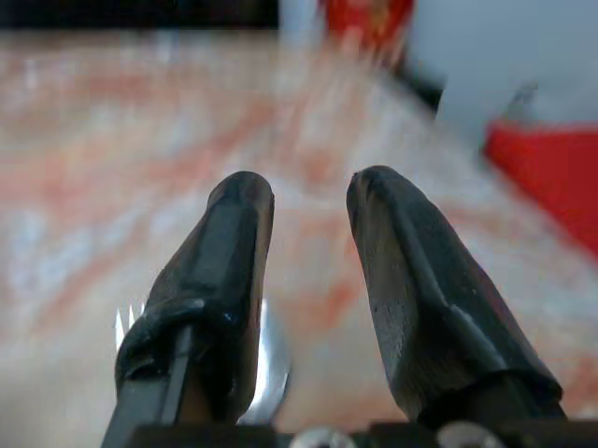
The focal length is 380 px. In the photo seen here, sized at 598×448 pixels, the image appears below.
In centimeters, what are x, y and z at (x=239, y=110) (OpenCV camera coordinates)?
(-6.1, -12.0, 41.0)

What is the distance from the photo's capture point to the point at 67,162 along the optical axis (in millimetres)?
316

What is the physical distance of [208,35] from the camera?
90.1 centimetres

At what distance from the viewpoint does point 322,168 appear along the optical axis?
1.057ft

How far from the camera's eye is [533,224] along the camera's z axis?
10.82 inches

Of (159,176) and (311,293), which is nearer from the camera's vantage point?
(311,293)

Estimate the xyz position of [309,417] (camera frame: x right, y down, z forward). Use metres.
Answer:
(0.006, 0.086, 0.160)

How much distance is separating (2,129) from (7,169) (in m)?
0.087

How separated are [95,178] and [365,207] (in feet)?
0.901

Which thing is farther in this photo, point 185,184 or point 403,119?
point 403,119

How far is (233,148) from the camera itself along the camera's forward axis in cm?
34.4

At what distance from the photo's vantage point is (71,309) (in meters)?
0.200

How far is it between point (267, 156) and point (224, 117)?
9.4cm

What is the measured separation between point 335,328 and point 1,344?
16.6 cm

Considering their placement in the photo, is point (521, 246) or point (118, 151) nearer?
point (521, 246)

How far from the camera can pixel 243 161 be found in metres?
0.326

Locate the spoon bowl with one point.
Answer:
(272, 365)

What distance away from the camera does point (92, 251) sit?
0.769ft
